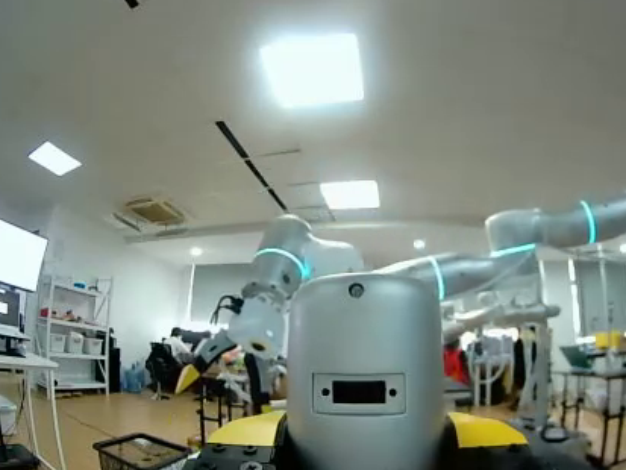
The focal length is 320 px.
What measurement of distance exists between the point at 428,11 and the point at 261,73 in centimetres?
113.6

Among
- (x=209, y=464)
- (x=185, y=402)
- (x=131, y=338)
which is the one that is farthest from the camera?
(x=131, y=338)

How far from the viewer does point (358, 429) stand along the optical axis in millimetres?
74

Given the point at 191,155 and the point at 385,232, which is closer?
the point at 191,155

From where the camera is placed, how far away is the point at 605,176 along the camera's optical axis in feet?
7.77

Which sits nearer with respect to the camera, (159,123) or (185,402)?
(159,123)

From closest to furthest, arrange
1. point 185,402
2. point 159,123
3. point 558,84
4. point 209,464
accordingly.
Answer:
point 209,464
point 558,84
point 159,123
point 185,402

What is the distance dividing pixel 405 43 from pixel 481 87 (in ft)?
2.15

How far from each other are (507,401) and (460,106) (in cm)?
406.1

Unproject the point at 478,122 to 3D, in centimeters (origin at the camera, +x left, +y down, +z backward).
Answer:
(-126.5, -95.4, -222.1)

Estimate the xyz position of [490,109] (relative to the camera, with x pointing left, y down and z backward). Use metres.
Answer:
(-1.292, -1.014, -2.061)

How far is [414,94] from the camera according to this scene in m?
2.08

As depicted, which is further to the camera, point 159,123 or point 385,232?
point 385,232

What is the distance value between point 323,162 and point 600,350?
443.4 centimetres

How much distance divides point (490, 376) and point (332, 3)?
15.446 ft

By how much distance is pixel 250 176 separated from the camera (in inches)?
131.32

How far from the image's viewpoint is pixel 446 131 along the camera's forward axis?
7.912 feet

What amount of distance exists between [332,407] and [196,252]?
5.78 metres

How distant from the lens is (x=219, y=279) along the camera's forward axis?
5860 mm

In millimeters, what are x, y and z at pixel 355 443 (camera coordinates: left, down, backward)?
(-9, 56, -73)

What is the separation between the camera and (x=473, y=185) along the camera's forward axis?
3137mm

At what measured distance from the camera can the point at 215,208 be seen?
13.373 feet

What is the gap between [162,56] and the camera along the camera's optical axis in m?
1.77
